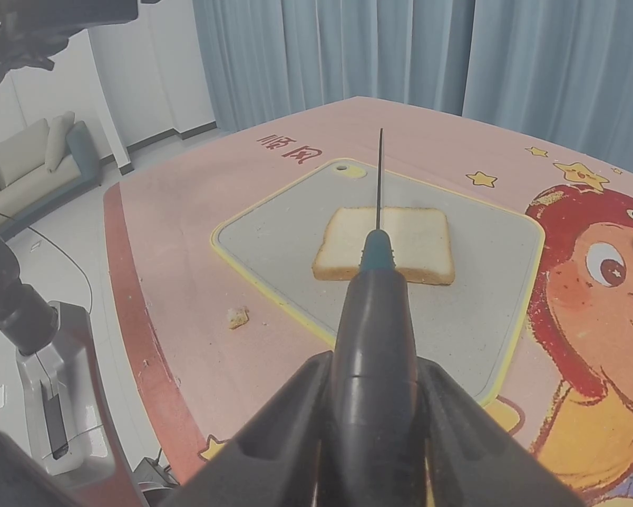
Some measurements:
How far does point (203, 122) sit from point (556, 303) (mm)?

About 3681 millimetres.

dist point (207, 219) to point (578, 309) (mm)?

It's about 339 millimetres.

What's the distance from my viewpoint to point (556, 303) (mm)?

Approximately 146 millimetres.

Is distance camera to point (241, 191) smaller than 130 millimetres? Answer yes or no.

No.

